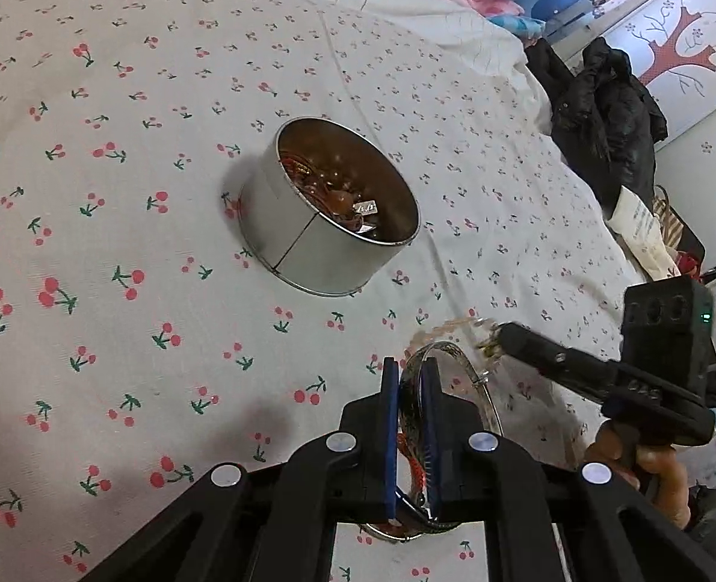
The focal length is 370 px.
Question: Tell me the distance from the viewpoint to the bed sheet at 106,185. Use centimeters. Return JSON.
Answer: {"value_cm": 14.4}

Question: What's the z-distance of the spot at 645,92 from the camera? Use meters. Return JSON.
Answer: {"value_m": 0.858}

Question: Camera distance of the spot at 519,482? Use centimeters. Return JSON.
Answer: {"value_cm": 6.3}

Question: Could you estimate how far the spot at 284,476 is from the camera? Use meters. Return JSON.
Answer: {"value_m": 0.070}

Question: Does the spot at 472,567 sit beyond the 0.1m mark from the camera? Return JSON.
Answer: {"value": true}

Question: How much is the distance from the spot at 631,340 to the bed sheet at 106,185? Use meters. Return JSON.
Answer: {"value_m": 0.354}

